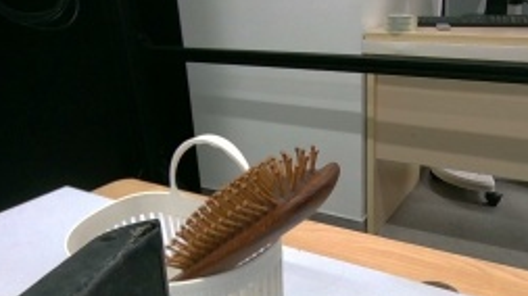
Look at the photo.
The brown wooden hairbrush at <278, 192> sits 253 mm from the camera.
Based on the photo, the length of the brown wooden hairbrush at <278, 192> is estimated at 108 mm.
